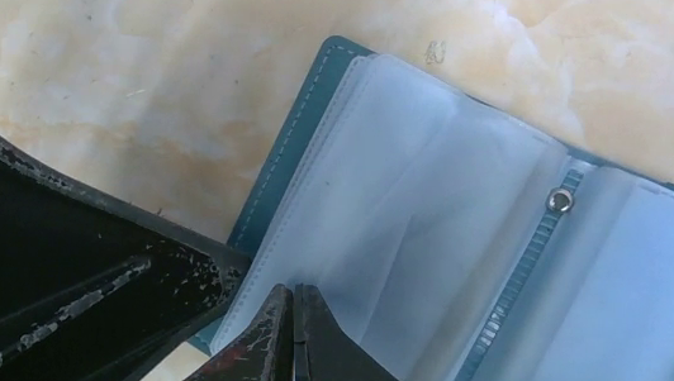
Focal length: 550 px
<question>I'm trying to figure out how much farther back point (541, 372) is than point (8, 256). Any idea? Tell me briefly.</question>
<answer>About 41 mm further away.</answer>
<question>Point (525, 339) and point (366, 51): which of them is farther from the lens? Tell me briefly.</question>
<answer>Point (366, 51) is further.</answer>
<question>Estimate how far from the lens point (673, 206) is. Tell me briefly.</question>
<answer>Looks like 140 mm.</answer>
<question>Measure the straight-line distance from point (366, 51) to point (541, 372). Tell me briefly.</question>
<answer>Just about 103 mm.</answer>
<question>Report the depth value at point (145, 331). Tell me briefly.</question>
<answer>Maybe 127 mm.</answer>
